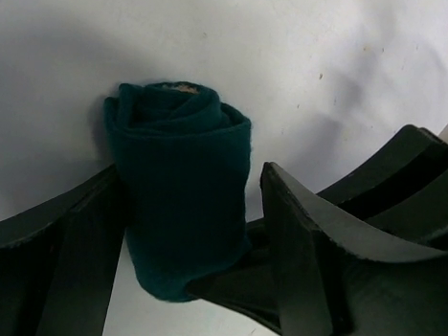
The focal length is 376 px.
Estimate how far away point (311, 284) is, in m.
0.076
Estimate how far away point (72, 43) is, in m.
0.125
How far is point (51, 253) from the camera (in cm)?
7.7
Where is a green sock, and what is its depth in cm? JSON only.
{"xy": [183, 180], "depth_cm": 12.8}
